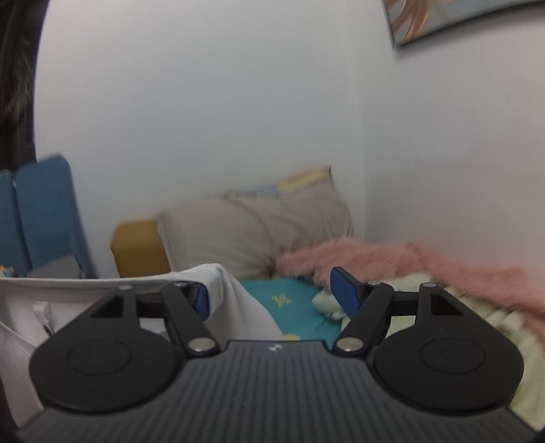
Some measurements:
**Question:** More than 160 centimeters between the camera and pixel (413, 100)?
**Answer:** No.

**Question:** How far does the camera sit from pixel (62, 181) in cm?
**Answer:** 80.0

**Question:** Find the distance between pixel (372, 75) and the camera. Report lengths in cm.
**Answer:** 87.7

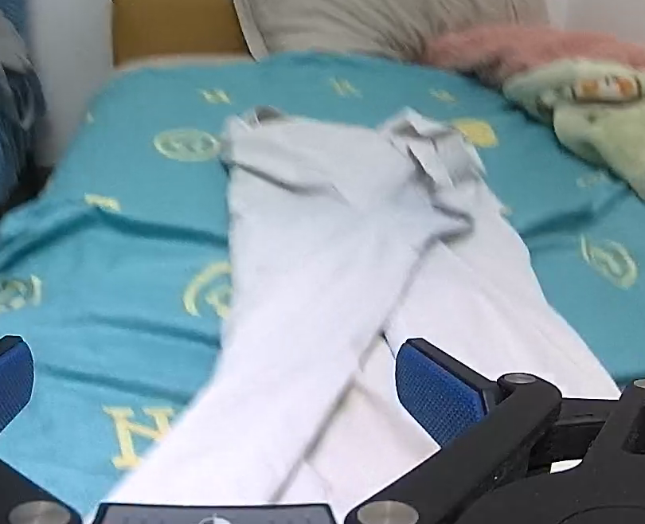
**Question:** More than 5 centimeters between the camera and pixel (424, 488)?
**Answer:** Yes.

**Question:** How far does the camera sit from pixel (371, 345) in cm?
**Answer:** 38.4

**Question:** Find the distance between pixel (417, 87) and the camera. Report lengths in cm.
**Answer:** 93.7

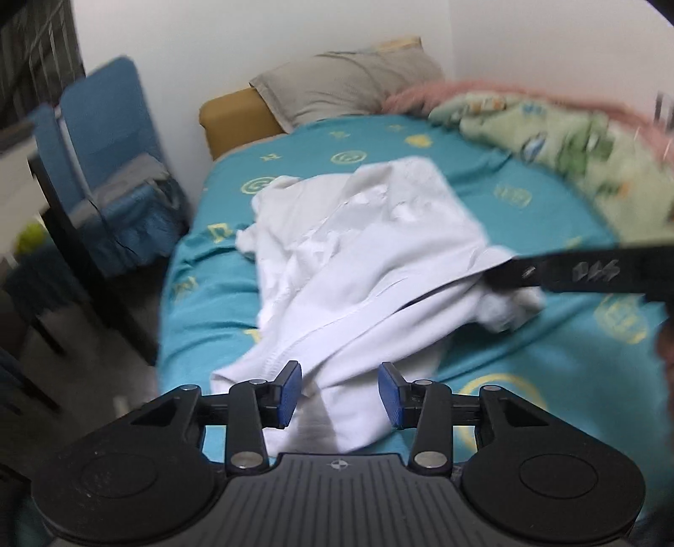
**Question:** More than 4.1 centimeters between the camera and pixel (492, 421)?
**Answer:** Yes.

**Question:** How far does the camera sit from pixel (95, 258) in cm?
**Answer:** 75.6

**Question:** Find the distance between pixel (192, 171) and the camera. Report lengths in cm.
**Answer:** 110.3

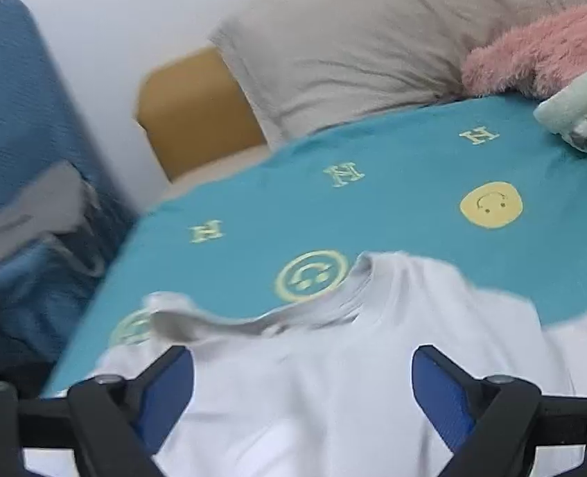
**Question:** More than 62 centimeters between the camera and pixel (95, 31)?
**Answer:** Yes.

**Question:** How far does the camera sit from pixel (17, 106) in cm?
**Answer:** 108.0

**Question:** Find the distance between pixel (218, 148) and the camera. Report lengths in cm.
**Answer:** 94.9

